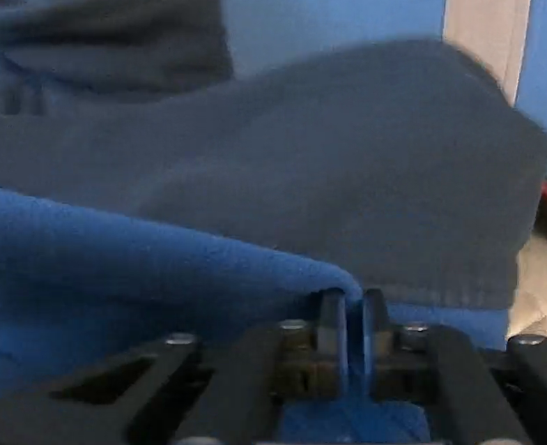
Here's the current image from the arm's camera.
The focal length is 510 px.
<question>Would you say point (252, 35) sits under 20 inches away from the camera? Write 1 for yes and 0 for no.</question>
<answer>1</answer>
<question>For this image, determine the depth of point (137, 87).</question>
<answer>10.2 inches</answer>
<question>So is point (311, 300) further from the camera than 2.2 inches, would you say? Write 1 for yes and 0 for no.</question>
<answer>1</answer>
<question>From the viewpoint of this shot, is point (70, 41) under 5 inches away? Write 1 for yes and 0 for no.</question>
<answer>0</answer>
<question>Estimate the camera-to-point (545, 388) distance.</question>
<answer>2.7 inches</answer>
